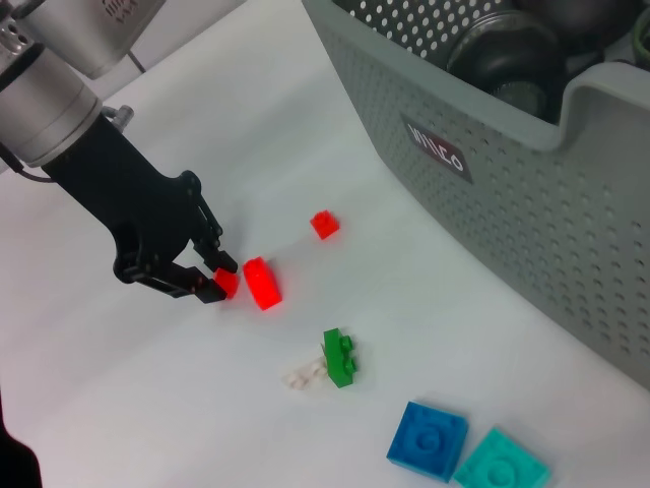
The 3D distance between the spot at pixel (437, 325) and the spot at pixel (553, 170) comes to 6.3 inches.
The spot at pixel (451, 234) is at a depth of 15.2 inches.
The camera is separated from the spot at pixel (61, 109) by 12.9 inches.
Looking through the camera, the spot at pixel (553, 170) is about 8.4 inches away.
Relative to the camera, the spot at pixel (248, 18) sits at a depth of 28.4 inches.
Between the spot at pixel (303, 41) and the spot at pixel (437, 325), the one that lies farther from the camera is the spot at pixel (303, 41).
